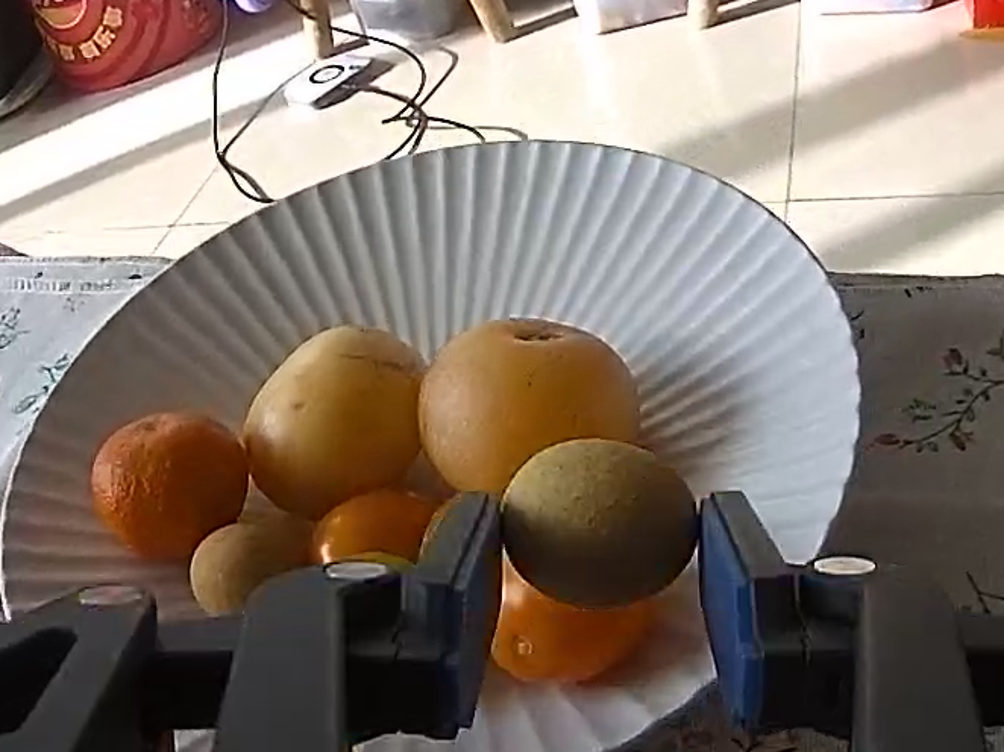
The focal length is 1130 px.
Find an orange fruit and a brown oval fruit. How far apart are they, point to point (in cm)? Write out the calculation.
Orange fruit: at (172, 470), depth ~ 23.7 cm
Brown oval fruit: at (602, 525), depth ~ 13.5 cm
Gap in the image plane ~ 9.7 cm
Depth gap = 23.7 - 13.5 = 10.2 cm
Straight-line distance = sqrt(gap in the image plane**2 + depth gap**2) = sqrt(9.7**2 + 10.2**2) = 14.1 cm
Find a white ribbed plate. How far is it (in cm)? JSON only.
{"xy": [728, 326], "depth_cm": 27.1}
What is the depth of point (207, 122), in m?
1.20
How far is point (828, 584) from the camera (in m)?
0.10
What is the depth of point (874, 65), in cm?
105.5
